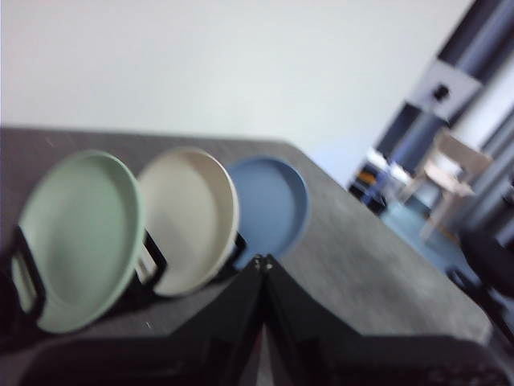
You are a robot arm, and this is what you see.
What's the remaining forward stroke to the green plate located at column 80, row 242, in cm?
Answer: The green plate located at column 80, row 242 is 26.0 cm ahead.
Is the green plate located at column 80, row 242 left or right of the robot hand?
Answer: Pretty sure it's left.
